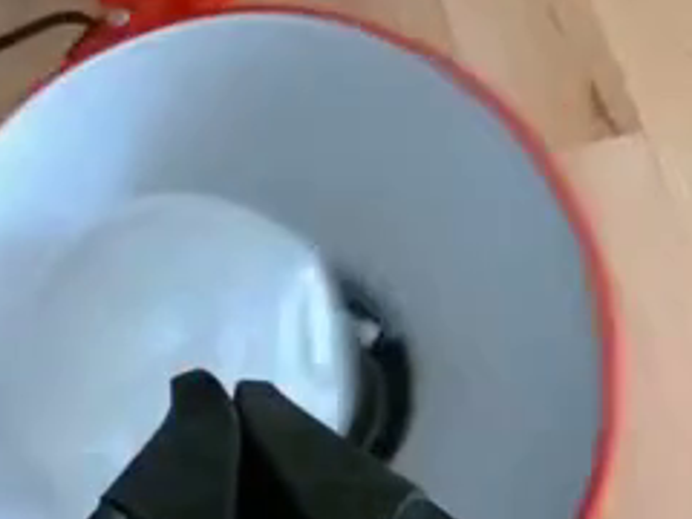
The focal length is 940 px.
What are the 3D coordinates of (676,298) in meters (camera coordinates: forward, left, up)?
(0.287, -0.090, -0.011)

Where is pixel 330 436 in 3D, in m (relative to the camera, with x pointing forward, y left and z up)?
(0.090, 0.002, -0.017)

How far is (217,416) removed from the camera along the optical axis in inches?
3.68

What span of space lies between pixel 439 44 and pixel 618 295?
0.311ft

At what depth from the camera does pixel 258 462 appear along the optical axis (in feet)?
0.28

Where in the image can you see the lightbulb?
(203,330)

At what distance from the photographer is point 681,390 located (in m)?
0.28

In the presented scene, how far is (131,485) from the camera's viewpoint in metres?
0.07

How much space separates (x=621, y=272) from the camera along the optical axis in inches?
11.41

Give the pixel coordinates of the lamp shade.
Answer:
(258, 304)

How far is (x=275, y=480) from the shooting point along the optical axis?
0.267 feet

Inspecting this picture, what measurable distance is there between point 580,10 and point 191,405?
25.2cm

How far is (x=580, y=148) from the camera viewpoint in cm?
30.1

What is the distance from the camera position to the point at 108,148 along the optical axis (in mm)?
149
